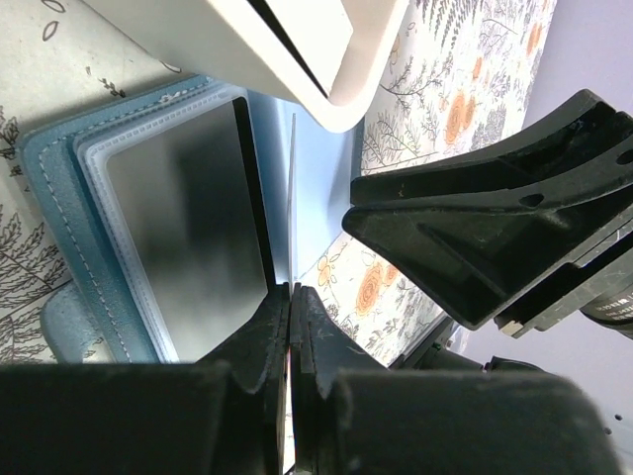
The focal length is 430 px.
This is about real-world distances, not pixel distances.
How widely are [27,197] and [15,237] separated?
0.010 metres

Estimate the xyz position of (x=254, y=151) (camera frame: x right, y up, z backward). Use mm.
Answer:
(-22, 29, -146)

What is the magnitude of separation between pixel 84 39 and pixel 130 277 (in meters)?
0.062

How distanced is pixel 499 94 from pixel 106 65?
1.563 ft

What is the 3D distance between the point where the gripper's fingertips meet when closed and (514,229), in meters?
0.094

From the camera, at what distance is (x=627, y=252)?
0.540 ft

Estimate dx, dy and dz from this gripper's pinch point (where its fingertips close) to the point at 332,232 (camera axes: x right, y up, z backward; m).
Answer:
(0.017, 0.023, -0.070)

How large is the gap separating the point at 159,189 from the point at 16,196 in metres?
0.034

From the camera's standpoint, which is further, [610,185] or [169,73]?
[610,185]

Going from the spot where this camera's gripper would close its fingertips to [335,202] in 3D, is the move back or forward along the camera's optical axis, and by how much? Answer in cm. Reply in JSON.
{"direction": "forward", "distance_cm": 6.1}

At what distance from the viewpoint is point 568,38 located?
0.642m

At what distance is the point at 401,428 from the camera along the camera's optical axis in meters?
0.030

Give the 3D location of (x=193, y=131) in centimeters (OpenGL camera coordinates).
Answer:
(-3.6, 3.1, -12.2)

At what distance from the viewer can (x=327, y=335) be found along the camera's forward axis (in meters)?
0.095

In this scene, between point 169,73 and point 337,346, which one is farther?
point 169,73

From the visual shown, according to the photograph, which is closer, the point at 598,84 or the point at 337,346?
the point at 337,346

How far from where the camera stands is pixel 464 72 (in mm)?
356

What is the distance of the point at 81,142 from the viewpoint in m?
0.097

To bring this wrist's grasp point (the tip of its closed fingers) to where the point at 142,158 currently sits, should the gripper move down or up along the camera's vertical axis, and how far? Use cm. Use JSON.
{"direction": "up", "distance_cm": 4.1}

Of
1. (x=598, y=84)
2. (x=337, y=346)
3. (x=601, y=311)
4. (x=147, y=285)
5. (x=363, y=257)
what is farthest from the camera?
(x=598, y=84)

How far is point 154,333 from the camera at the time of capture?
130mm

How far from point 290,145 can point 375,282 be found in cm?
18.1

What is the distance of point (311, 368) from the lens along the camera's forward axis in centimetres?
7.5

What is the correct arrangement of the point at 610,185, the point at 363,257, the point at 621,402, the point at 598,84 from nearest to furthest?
the point at 610,185
the point at 363,257
the point at 598,84
the point at 621,402

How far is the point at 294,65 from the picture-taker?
0.075 m

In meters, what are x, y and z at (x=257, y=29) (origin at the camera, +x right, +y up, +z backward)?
(-0.009, 0.032, -0.066)

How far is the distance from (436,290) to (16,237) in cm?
16.5
